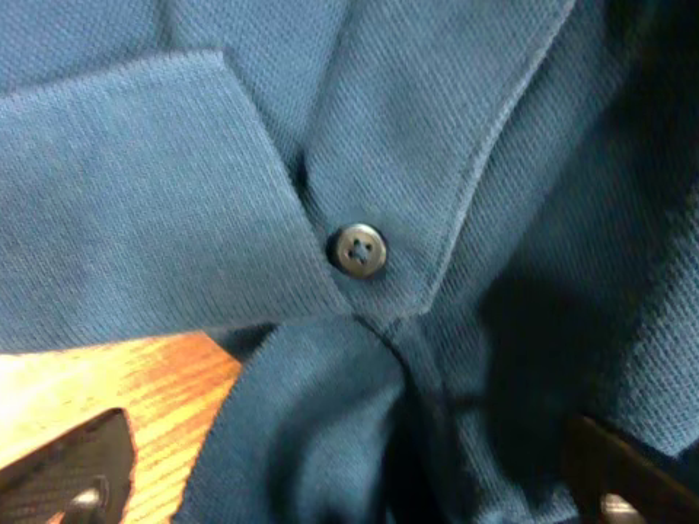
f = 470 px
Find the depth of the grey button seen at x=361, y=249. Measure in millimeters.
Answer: 98
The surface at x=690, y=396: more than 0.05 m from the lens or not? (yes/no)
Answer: Yes.
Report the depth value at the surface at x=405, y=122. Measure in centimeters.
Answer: 8.9
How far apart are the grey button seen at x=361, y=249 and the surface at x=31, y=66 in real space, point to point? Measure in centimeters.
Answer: 7.0
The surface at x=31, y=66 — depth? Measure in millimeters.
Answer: 86
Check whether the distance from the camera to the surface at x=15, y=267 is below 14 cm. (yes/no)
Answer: Yes.
